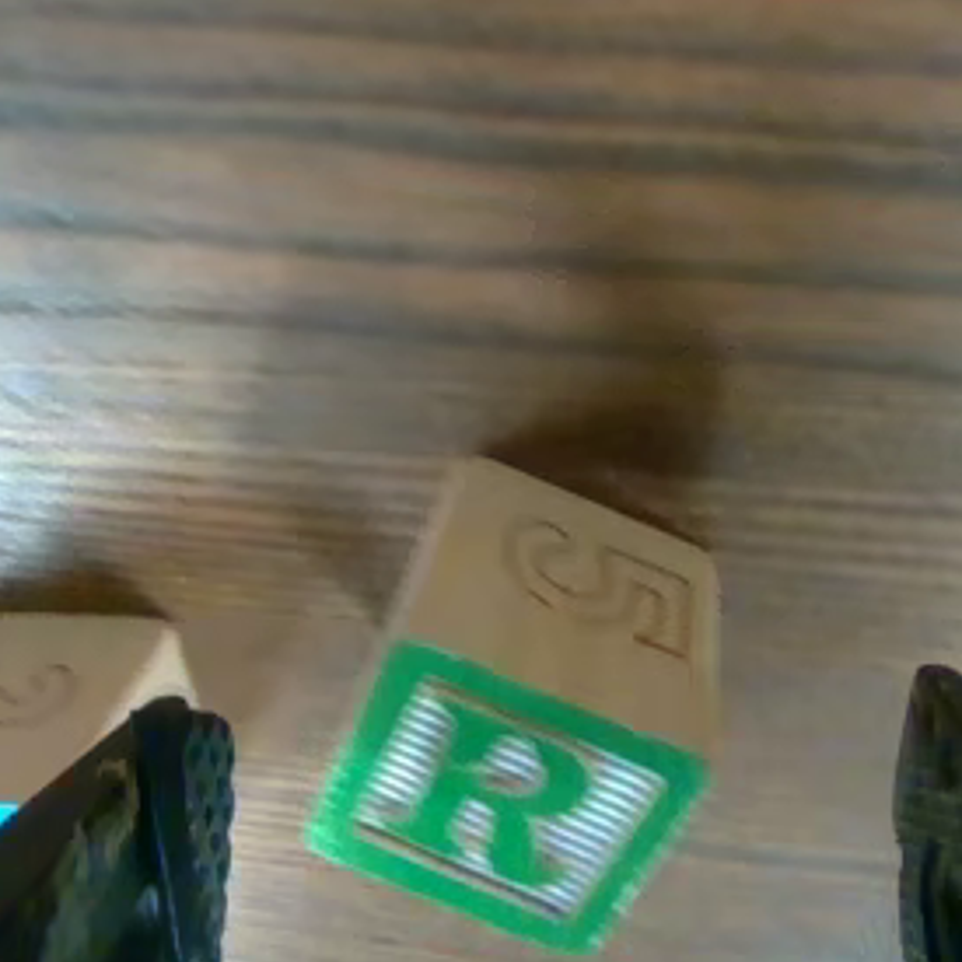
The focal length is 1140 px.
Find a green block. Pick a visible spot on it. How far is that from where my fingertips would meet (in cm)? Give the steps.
Where the fingertips would meet: at (512, 757), depth ≈ 9.5 cm
Green block: at (501, 806), depth ≈ 10.4 cm
Forward = object depth − fingertip depth = 10.4 − 9.5 = 0.9 cm
Right of the fingertips ≈ -0.1 cm
Down from the fingertips ≈ 0.8 cm
Straight-line distance = √(forward² + right² + down²) = √(0.9² + (-0.1)² + 0.8²) = 1.2 cm
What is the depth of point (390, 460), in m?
0.13
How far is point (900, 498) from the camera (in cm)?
11.8
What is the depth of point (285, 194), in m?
0.11
